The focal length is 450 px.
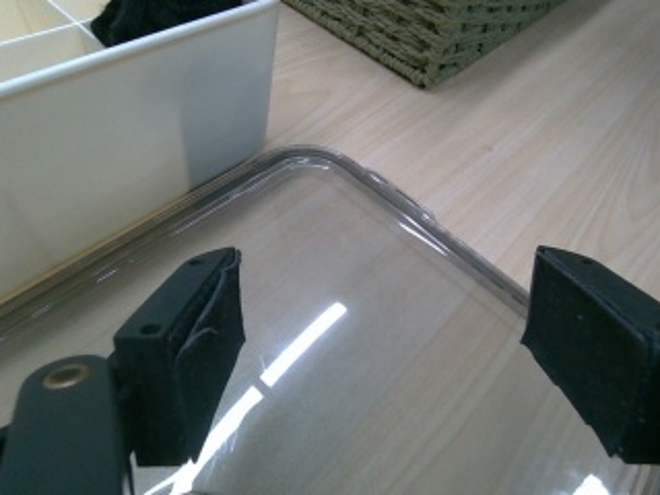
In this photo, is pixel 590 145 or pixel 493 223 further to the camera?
pixel 590 145

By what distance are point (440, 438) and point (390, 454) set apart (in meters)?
0.018

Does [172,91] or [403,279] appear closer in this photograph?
[172,91]

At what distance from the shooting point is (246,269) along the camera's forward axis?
17.6cm

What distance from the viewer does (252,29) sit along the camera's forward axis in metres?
0.152

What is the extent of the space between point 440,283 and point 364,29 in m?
0.170

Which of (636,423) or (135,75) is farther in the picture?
(135,75)

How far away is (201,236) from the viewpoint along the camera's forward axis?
182 millimetres

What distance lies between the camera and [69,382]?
0.063m

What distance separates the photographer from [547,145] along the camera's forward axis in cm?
25.0

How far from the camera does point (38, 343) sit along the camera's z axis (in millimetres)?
149

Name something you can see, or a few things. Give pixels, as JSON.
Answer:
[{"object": "clear tray", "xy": [390, 203]}]

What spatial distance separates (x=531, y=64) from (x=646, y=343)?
0.945 feet

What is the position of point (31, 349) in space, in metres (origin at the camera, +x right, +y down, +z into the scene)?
(-0.098, 0.034, 0.148)

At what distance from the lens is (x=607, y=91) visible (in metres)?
0.293

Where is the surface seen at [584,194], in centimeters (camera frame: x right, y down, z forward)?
(13.4, -2.8, 23.0)

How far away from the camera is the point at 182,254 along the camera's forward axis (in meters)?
0.176

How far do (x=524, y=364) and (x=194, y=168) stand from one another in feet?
0.493
